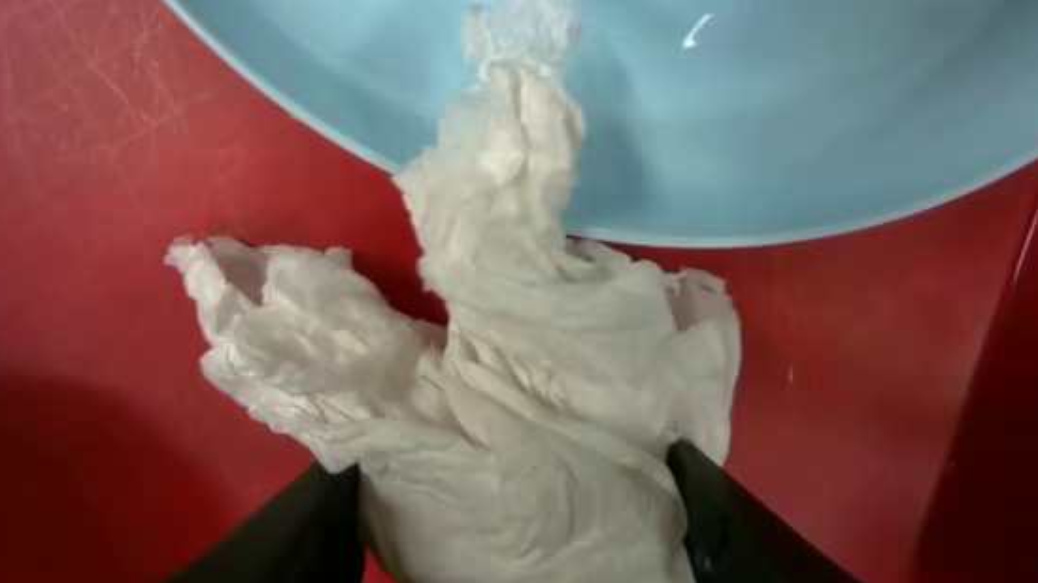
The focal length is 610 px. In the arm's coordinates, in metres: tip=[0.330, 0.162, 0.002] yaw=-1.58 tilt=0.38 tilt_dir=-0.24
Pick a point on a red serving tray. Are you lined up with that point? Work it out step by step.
Red serving tray: pixel (929, 423)
Going straight down, the gripper lands at: (513, 469)
Error right in the picture ~ 0.077 m
Error up in the picture ~ 0.002 m
Picture right, in the arm's axes = (cos(yaw), sin(yaw)) = (cos(-1.58), sin(-1.58)) = (-0.009, -1.000)
Picture up, in the arm's axes = (-sin(yaw), cos(yaw)) = (1.000, -0.009)
Move = error right * picture right + error up * picture up = 0.077 * (-0.009, -1.000) + 0.002 * (1.000, -0.009) = (0.001, -0.077) m
New position = tip + move = (0.330, 0.162) + (0.001, -0.077) = (0.331, 0.085) m
Length of the move = sqrt(0.001**2 + (-0.077)**2) = 0.077 m
Lined up (within 0.02 m)? 0.077 >= 0.02, so no
